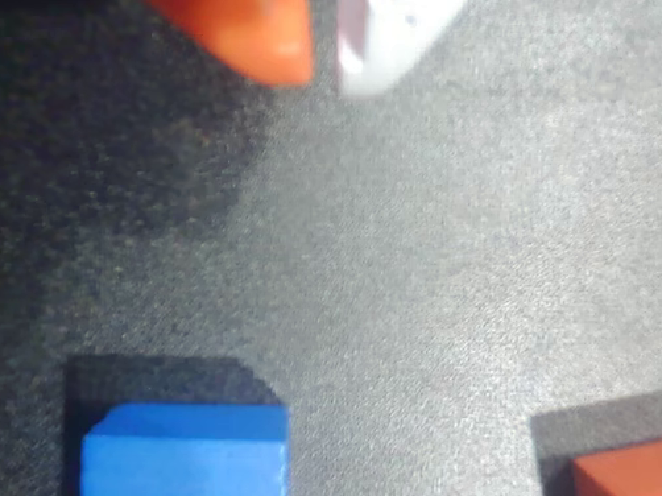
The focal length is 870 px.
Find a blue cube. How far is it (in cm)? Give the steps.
Location: (160, 462)
Opposite edges: (82, 463), (286, 463)
Span in pixels = 286 − 82 = 204 px
Physical span ≈ 3.6 cm
Depth = focal length × physical span ÷ span in pixels = 870 × 3.6 ÷ 204 = 15.4 cm
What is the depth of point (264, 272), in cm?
17.3
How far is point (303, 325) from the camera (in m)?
0.17
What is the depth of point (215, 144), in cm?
17.2
